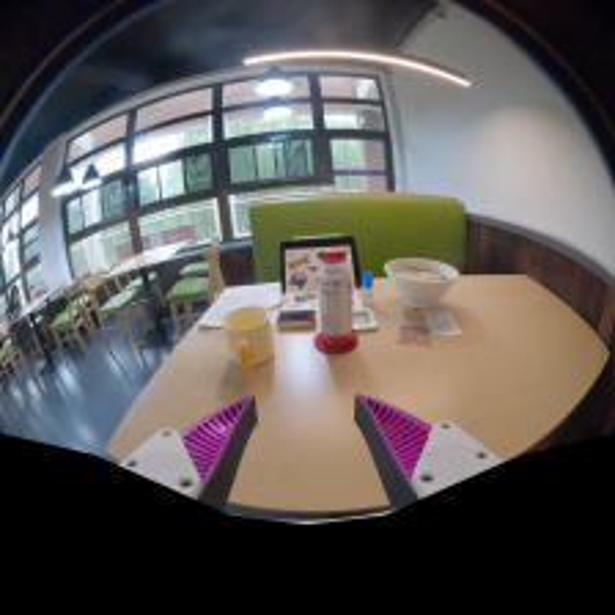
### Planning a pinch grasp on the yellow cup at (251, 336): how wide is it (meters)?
Approx. 0.072 meters

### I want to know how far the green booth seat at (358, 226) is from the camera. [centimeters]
Approx. 120.7 centimeters

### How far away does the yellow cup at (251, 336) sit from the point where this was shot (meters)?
Approx. 0.392 meters

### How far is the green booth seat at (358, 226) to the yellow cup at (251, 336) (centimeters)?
Approx. 100.8 centimeters

